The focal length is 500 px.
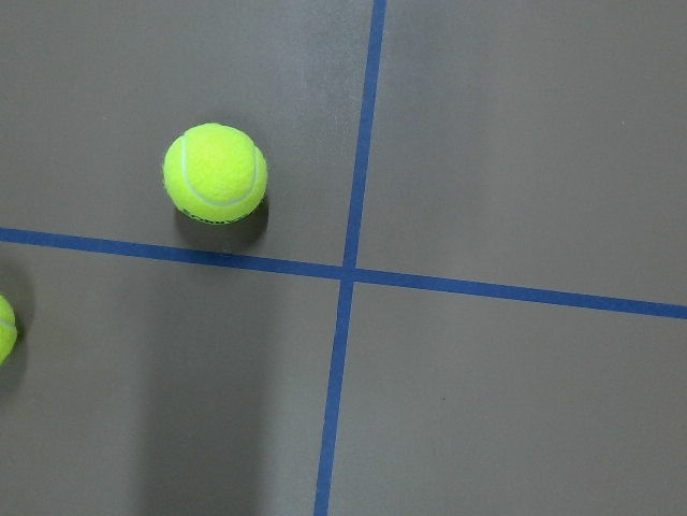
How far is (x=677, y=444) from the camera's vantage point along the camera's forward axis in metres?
0.375

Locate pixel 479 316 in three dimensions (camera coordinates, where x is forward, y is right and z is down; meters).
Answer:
(0.376, 0.103, 0.046)

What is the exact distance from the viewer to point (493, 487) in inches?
14.44

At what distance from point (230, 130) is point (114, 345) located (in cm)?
17.9

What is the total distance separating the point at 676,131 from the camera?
395mm

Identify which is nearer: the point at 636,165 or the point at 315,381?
the point at 315,381

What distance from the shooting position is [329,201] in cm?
37.8

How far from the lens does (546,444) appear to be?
0.371 m

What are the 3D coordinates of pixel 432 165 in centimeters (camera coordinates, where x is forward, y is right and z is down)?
(38.4, 6.8, -7.1)

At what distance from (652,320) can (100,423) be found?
0.421m

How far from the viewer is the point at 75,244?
0.368 metres

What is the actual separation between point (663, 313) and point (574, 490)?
15.2 centimetres

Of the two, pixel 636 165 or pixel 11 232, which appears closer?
pixel 11 232

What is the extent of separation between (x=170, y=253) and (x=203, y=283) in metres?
0.034

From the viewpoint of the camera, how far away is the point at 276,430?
0.363m

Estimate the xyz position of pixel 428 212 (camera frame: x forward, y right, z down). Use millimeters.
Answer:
(381, 65, -34)

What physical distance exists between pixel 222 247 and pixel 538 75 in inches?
11.11

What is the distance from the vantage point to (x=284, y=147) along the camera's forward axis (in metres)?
0.380

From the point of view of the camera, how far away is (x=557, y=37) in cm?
39.7

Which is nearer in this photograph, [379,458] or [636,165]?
[379,458]

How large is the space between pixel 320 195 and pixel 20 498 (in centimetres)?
30.7
